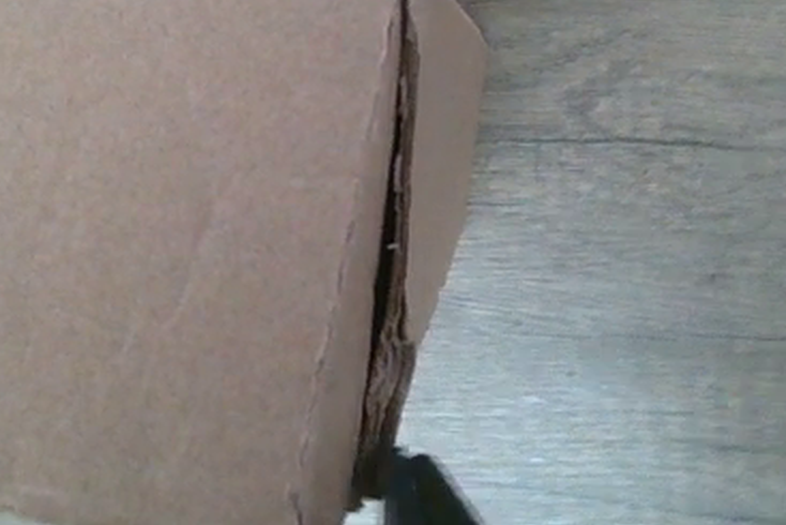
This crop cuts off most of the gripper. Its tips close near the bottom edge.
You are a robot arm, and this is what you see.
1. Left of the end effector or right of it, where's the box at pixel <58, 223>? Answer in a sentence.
To center on the box at pixel <58, 223>, the arm must translate left.
